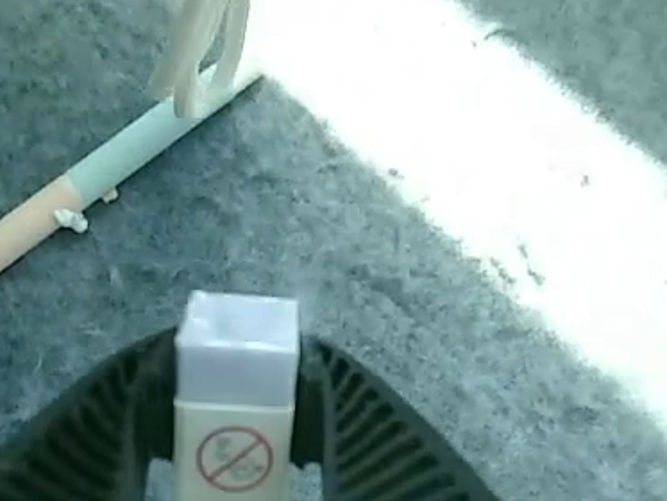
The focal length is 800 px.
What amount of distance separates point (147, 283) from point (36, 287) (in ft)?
0.109

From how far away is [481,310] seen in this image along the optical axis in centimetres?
25.5

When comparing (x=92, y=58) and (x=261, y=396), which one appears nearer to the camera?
(x=261, y=396)

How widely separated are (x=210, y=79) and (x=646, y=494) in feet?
0.598

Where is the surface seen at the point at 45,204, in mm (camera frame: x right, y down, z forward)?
(-85, -13, 234)

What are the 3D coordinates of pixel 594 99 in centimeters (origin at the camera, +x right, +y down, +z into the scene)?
(8.5, -5.0, 26.9)

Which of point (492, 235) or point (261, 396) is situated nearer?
point (261, 396)

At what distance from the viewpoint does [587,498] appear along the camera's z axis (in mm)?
250

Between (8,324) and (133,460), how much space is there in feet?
0.510

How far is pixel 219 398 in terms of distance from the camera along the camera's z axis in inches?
4.51

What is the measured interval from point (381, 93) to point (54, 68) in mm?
106

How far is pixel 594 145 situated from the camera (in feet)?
0.875

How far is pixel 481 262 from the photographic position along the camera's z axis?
257mm

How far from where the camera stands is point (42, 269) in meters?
0.241

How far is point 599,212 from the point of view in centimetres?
26.4

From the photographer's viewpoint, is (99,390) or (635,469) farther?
(635,469)

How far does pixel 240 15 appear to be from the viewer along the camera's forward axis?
9.75 inches

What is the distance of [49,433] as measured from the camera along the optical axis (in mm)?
100

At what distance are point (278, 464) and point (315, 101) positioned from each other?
160 mm

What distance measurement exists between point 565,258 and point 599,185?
0.089ft

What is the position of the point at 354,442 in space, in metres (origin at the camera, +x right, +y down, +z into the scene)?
(0.003, 0.024, 0.105)
